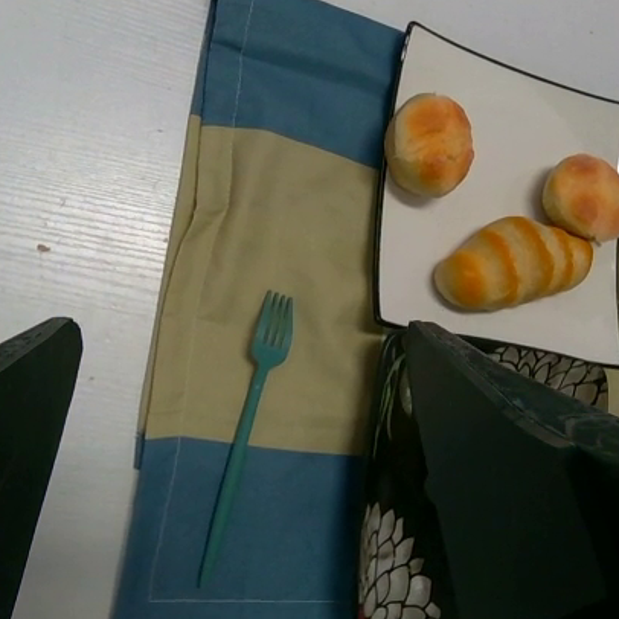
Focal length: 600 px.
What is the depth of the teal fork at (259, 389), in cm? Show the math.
True size ≈ 16.1 cm
Endpoints: (217, 557), (283, 295)
Size in pixels = √((283 - 217)² + (557 - 295)²) = 270 px
Distance from the camera = focal length × true size / size in pixels = 600 × 16.1 / 270 = 35.8 cm
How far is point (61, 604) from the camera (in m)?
0.321
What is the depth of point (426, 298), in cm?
40.4
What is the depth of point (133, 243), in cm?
36.1
